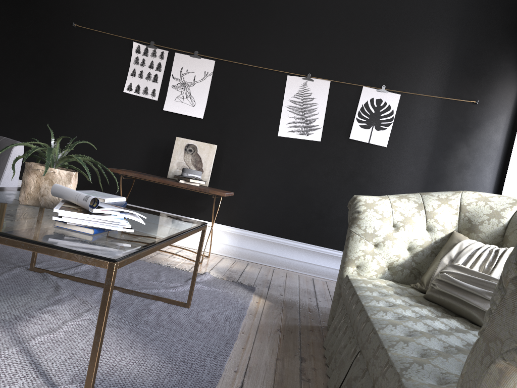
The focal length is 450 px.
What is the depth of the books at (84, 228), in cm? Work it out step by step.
Opposite edges: (55, 222), (107, 231)
Real span ≈ 21.6 cm
Span in pixels = √((107 - 55)² + (231 - 222)²) = 53 px
Depth = focal length × real span / span in pixels = 450 × 21.6 / 53 = 183.4 cm
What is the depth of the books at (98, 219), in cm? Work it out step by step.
Opposite edges: (59, 212), (129, 224)
Real span ≈ 29.1 cm
Span in pixels = √((129 - 59)² + (224 - 212)²) = 71 px
Depth = focal length × real span / span in pixels = 450 × 29.1 / 71 = 184.4 cm
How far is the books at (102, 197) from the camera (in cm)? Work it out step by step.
Opposite edges: (78, 191), (124, 201)
Real span ≈ 28.0 cm
Span in pixels = √((124 - 78)² + (201 - 191)²) = 47 px
Depth = focal length × real span / span in pixels = 450 × 28.0 / 47 = 268.1 cm
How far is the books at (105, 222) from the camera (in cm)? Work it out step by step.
Opposite edges: (62, 218), (130, 224)
Real span ≈ 28.2 cm
Span in pixels = √((130 - 62)² + (224 - 218)²) = 68 px
Depth = focal length × real span / span in pixels = 450 × 28.2 / 68 = 186.6 cm
